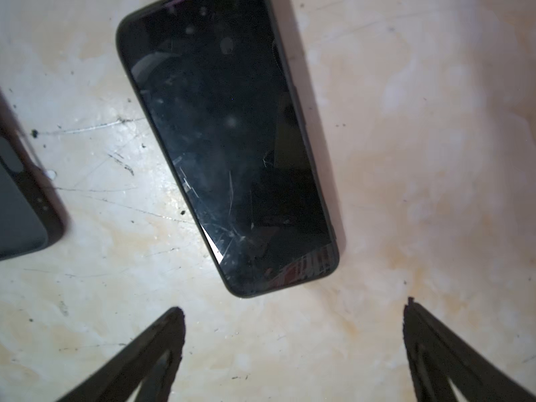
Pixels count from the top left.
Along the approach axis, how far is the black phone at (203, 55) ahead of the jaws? That'd be 60 mm.
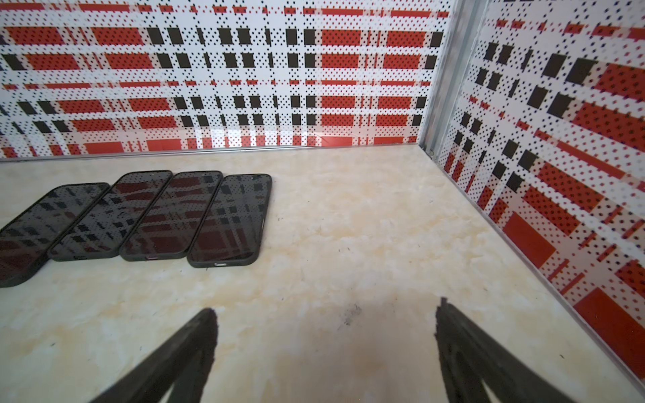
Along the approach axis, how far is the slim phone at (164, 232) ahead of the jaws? That'd be 158 mm.
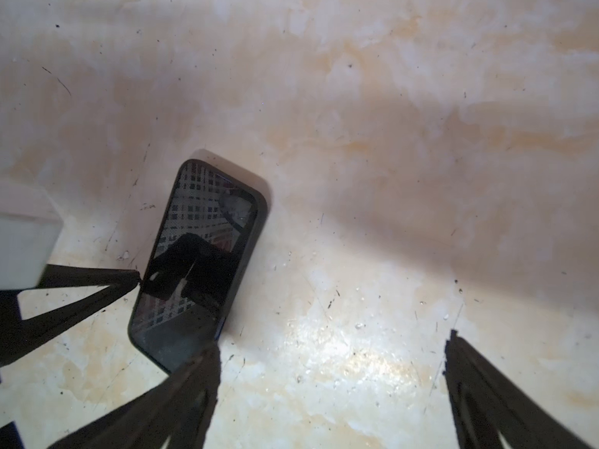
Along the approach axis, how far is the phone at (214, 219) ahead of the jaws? That'd be 105 mm.
